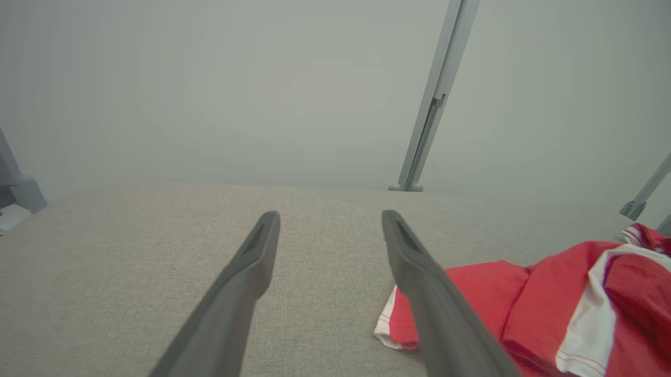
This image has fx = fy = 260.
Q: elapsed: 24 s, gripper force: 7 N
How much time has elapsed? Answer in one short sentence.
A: 24 seconds have elapsed.
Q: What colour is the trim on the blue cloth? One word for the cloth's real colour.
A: Red
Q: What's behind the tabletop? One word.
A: Wall
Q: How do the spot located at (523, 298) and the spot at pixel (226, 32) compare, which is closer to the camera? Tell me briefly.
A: Looks like the spot located at (523, 298).
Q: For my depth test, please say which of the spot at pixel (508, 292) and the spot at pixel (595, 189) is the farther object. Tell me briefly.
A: the spot at pixel (595, 189)
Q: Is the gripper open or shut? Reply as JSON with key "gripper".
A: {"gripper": "open"}
